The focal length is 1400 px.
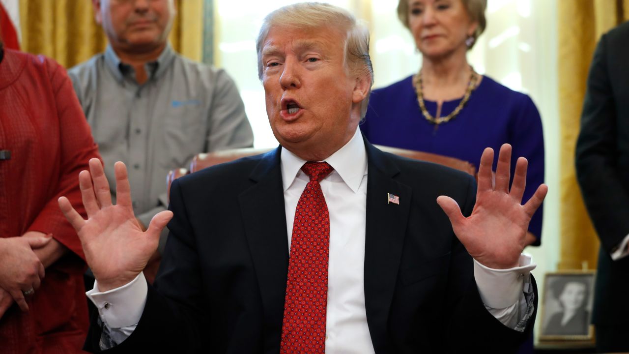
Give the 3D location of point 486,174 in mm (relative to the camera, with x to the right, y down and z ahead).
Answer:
(393, -5, 3209)

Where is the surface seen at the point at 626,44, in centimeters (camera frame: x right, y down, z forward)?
(115, -49, 517)

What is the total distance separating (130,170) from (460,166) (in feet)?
5.10

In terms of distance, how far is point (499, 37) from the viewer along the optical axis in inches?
319

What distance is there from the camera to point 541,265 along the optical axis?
7785 mm

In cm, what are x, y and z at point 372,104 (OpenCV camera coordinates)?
(24, -29, 571)

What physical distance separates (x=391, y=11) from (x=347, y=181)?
4.47 meters

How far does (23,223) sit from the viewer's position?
158 inches

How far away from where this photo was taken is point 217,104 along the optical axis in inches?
227

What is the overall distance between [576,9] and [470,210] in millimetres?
4214

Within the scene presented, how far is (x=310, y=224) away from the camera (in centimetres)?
362

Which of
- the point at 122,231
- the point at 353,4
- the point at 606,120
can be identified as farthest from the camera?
the point at 353,4

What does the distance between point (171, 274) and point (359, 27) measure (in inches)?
35.9

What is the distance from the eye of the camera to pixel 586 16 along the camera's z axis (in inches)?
305

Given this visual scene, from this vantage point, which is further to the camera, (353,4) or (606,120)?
(353,4)

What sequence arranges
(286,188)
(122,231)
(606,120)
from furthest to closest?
1. (606,120)
2. (286,188)
3. (122,231)

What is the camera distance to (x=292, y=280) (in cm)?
351

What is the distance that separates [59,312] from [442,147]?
1.88 metres

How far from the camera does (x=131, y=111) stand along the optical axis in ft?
18.6

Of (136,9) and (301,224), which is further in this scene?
(136,9)

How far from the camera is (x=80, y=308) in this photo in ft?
14.1

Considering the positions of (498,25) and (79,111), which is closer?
(79,111)

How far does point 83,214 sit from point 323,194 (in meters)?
0.86
